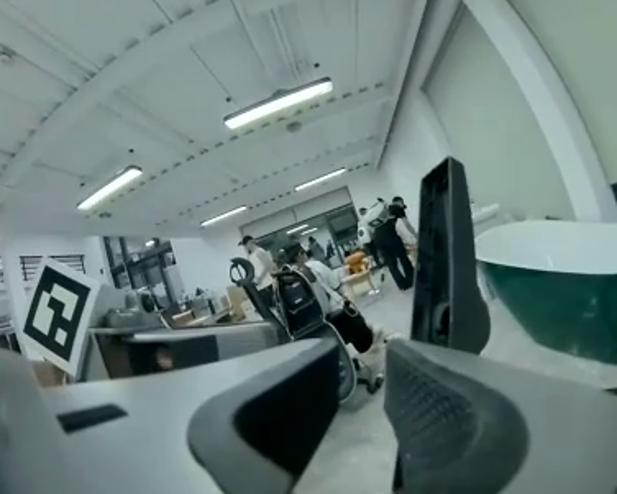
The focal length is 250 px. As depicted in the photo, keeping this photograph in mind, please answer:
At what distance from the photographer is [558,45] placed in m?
0.665

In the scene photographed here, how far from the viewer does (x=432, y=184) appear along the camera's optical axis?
8.00 inches

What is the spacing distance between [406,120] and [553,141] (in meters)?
2.526

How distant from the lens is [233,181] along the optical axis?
4.639 meters

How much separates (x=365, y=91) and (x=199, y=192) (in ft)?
11.366

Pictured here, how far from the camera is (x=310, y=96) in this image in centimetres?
222.9

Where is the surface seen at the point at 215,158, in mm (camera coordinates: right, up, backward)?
(-1385, 1245, -3458)

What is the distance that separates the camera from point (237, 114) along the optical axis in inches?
89.74

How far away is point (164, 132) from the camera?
102.77 inches

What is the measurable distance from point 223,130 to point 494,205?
323.6 cm

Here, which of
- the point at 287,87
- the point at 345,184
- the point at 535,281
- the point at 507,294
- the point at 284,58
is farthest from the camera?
the point at 345,184

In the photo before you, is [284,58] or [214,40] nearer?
[214,40]

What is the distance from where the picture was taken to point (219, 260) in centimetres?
571.7

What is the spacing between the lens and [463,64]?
1.601 m

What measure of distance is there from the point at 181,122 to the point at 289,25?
5.335ft

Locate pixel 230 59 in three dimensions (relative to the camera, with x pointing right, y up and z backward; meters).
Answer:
(-0.789, 1.651, -1.888)

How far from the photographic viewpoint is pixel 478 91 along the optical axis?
158.0 cm

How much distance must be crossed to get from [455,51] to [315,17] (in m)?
1.357

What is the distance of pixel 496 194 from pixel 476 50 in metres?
1.379

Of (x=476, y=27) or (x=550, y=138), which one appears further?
(x=476, y=27)

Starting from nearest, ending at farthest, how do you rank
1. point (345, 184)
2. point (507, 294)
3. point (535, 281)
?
point (535, 281) → point (507, 294) → point (345, 184)

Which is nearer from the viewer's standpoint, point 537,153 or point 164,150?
point 537,153

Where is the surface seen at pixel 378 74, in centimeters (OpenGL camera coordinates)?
(80.5, 217.6, -257.2)
